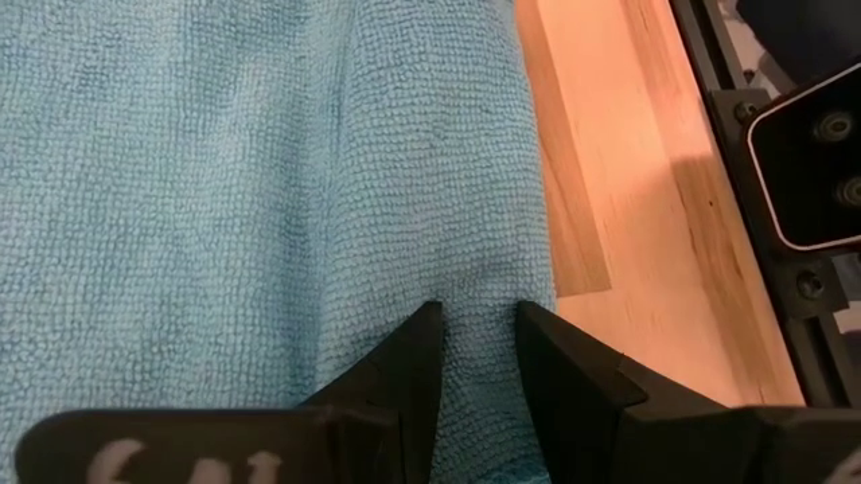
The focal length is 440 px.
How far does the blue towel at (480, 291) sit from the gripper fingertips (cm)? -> ~0.9 cm
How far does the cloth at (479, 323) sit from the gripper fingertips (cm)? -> ~0.4 cm
